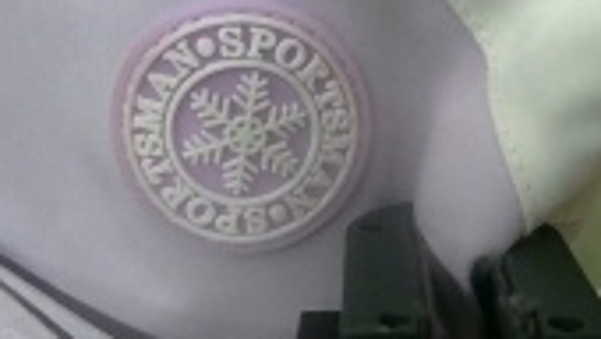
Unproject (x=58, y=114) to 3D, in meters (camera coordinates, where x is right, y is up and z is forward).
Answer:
(-0.029, 0.006, 0.096)

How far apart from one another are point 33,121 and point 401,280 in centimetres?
4.9

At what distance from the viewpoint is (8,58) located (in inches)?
3.78

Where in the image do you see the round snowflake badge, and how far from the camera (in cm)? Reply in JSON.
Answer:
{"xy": [245, 121], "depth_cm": 9.3}

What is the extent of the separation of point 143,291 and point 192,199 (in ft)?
0.043

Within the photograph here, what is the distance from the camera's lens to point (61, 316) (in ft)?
0.308

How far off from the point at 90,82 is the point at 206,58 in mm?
14

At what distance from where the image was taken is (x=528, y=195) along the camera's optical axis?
0.092 meters

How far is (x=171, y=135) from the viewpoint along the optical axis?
3.68 inches

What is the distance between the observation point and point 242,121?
0.093m

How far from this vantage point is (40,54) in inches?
3.74

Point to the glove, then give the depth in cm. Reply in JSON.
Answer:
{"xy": [365, 12], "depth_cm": 9.3}

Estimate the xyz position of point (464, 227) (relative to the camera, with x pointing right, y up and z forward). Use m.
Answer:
(0.020, -0.007, 0.094)

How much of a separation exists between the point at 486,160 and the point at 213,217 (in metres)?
0.034

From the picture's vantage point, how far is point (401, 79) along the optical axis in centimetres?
9.5

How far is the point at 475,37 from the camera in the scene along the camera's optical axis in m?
0.094
